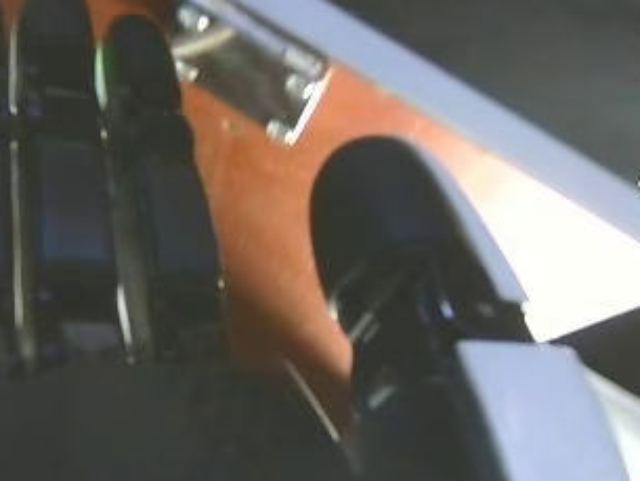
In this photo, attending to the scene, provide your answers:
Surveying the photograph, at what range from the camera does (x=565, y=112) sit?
2.515ft

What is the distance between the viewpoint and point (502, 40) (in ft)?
2.487

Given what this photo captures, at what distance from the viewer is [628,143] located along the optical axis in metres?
0.757

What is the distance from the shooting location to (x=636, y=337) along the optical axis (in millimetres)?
858
